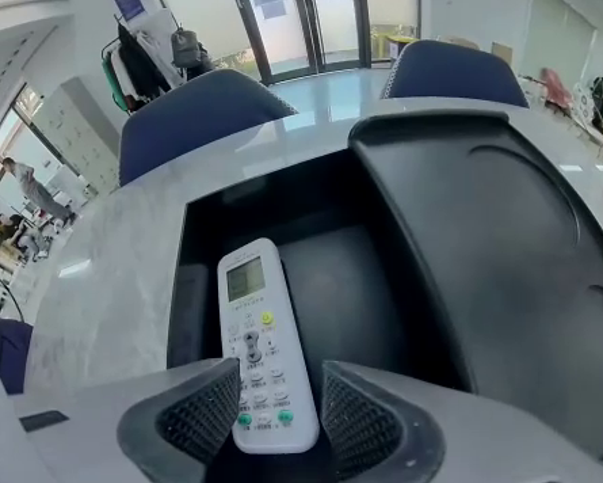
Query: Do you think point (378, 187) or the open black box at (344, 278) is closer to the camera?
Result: point (378, 187)
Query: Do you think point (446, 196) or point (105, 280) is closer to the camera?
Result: point (446, 196)
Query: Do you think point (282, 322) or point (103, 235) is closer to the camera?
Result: point (282, 322)
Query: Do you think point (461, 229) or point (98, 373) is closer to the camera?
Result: point (461, 229)
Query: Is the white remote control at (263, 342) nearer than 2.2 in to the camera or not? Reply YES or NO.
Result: NO
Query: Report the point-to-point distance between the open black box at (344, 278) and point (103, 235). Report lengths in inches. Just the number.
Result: 14.2
